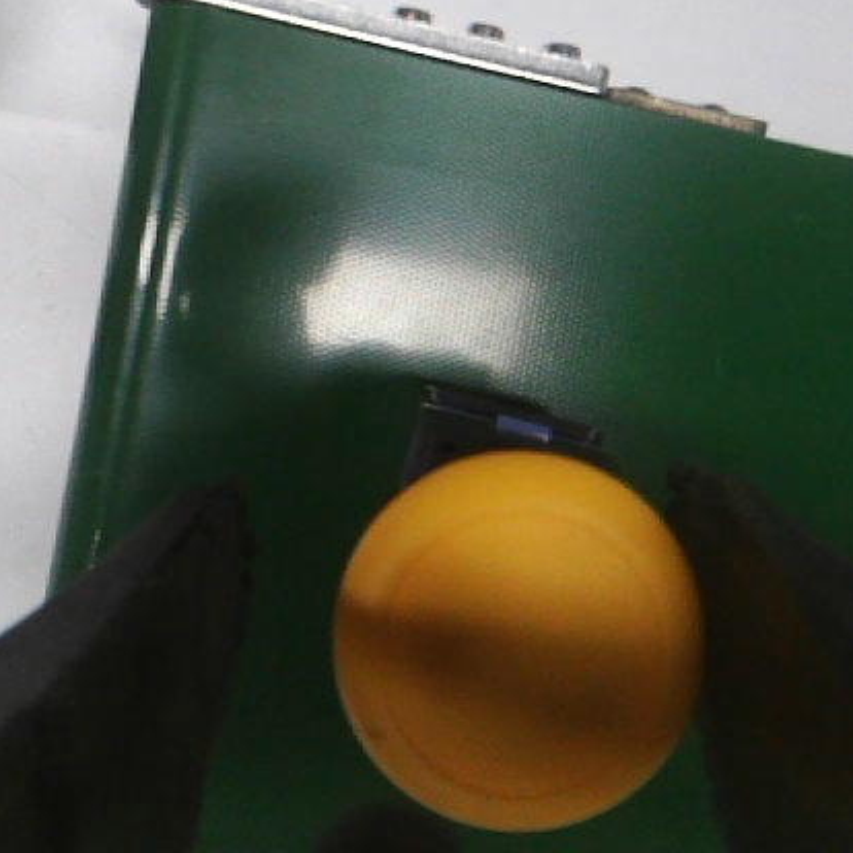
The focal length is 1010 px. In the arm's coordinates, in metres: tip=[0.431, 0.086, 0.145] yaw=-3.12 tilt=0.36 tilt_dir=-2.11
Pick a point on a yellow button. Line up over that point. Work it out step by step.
Yellow button: at (520, 610)
Where the gripper would land: (451, 605)
Error right in the picture ≈ 0.004 m
Error up in the picture ≈ 0.004 m
Picture right, in the arm's axes = (cos(yaw), sin(yaw)) = (cos(-3.12), sin(-3.12)) = (-1.000, -0.022)
Picture up, in the arm's axes = (-sin(yaw), cos(yaw)) = (0.022, -1.000)
Move = error right × picture right + error up × picture up = 0.004 × (-1.000, -0.022) + 0.004 × (0.022, -1.000) = (-0.004, -0.004) m
Goal = tip + move = (0.431, 0.086) + (-0.004, -0.004) = (0.427, 0.082) m
Length of the move = √((-0.004)² + (-0.004)²) = 0.006 m
Lined up already (within 0.02 m)? 0.006 < 0.02, so yes
